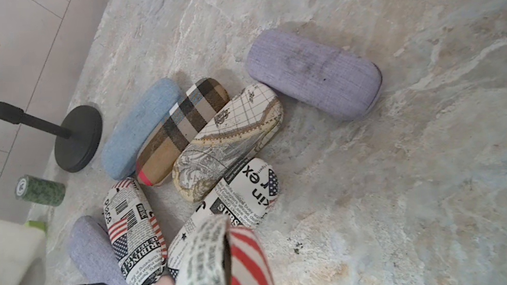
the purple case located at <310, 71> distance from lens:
372 mm
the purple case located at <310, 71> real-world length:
160 mm
